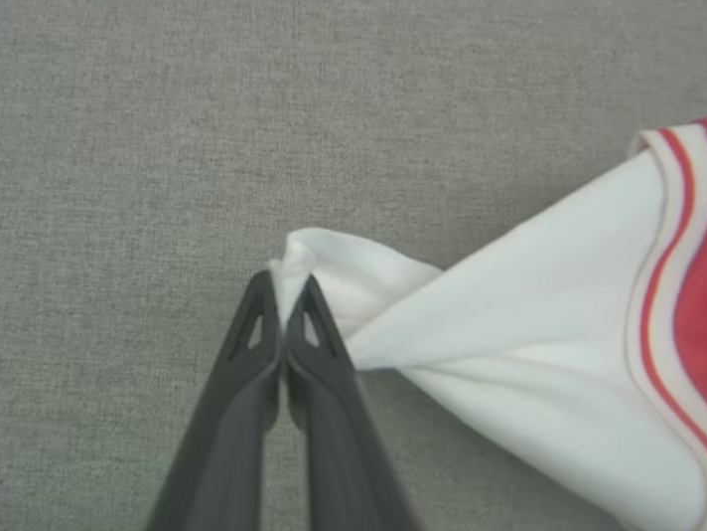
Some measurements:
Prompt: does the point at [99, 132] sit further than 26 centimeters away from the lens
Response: no

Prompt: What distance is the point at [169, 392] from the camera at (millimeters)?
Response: 145 millimeters

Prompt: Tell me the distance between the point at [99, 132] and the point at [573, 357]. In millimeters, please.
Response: 169 millimeters

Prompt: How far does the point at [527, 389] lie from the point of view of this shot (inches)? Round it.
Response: 5 inches

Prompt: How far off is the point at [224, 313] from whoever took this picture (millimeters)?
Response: 154 millimeters

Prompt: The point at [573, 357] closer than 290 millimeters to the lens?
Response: yes

